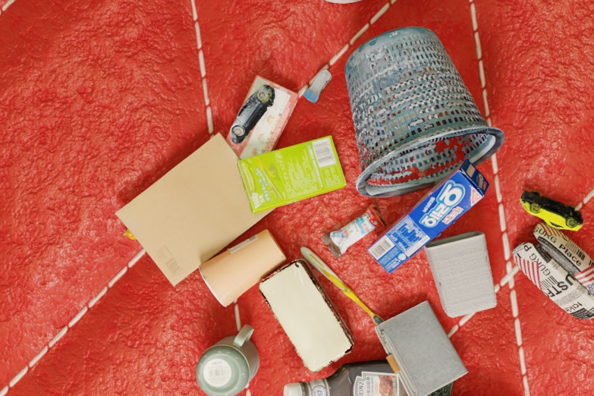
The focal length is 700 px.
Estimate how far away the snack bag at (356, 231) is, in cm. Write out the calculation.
Edges: (328, 248), (379, 215)
Actual span across the line of sight ~ 9.8 cm
Apparent span = sqrt((379 - 328)**2 + (248 - 215)**2) = 61 px
Distance from the camera = focal length * actual span / apparent span = 700 * 9.8 / 61 = 112.5 cm
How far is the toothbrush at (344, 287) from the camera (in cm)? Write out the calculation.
Edges: (300, 248), (382, 322)
Actual span across the line of sight ~ 17.7 cm
Apparent span = sqrt((382 - 300)**2 + (322 - 248)**2) = 110 px
Distance from the camera = focal length * actual span / apparent span = 700 * 17.7 / 110 = 112.6 cm
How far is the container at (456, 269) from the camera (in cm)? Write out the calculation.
Edges: (452, 236), (470, 314)
Actual span across the line of sight ~ 12.4 cm
Apparent span = sqrt((470 - 452)**2 + (314 - 236)**2) = 80 px
Distance from the camera = focal length * actual span / apparent span = 700 * 12.4 / 80 = 108.5 cm
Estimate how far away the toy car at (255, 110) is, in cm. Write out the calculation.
Edges: (273, 87), (231, 141)
Actual span across the line of sight ~ 10.5 cm
Apparent span = sqrt((273 - 231)**2 + (141 - 87)**2) = 68 px
Distance from the camera = focal length * actual span / apparent span = 700 * 10.5 / 68 = 108.1 cm
